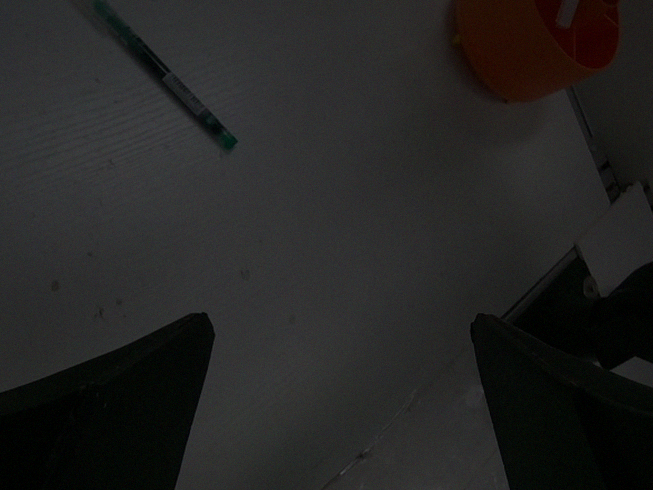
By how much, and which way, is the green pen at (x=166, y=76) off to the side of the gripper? 11.6 cm to the left
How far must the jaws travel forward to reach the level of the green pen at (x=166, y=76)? approximately 19.0 cm
